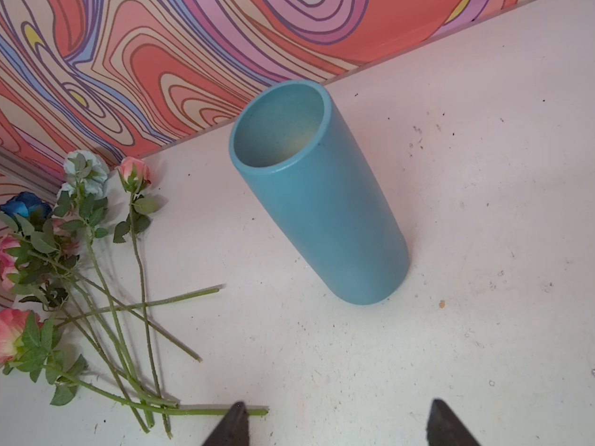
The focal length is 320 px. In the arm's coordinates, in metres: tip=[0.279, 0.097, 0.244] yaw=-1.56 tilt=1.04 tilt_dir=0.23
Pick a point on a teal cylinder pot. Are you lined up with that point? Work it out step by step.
Teal cylinder pot: at (298, 160)
Going straight down, the gripper lands at: (428, 433)
Gap right in the image ≈ -0.029 m
Gap up in the image ≈ 0.120 m
Image right, in the arm's axes = (cos(yaw), sin(yaw)) = (cos(-1.56), sin(-1.56)) = (0.011, -1.000)
Image up, in the arm's axes = (-sin(yaw), cos(yaw)) = (1.000, 0.011)
Move = gap right × image right + gap up × image up = -0.029 × (0.011, -1.000) + 0.120 × (1.000, 0.011) = (0.120, 0.030) m
Target = tip + move = (0.279, 0.097) + (0.120, 0.030) = (0.399, 0.127) m
Distance to move = √(0.120² + 0.030²) = 0.124 m
Lined up (within 0.02 m)? 0.124 ≥ 0.02, so no
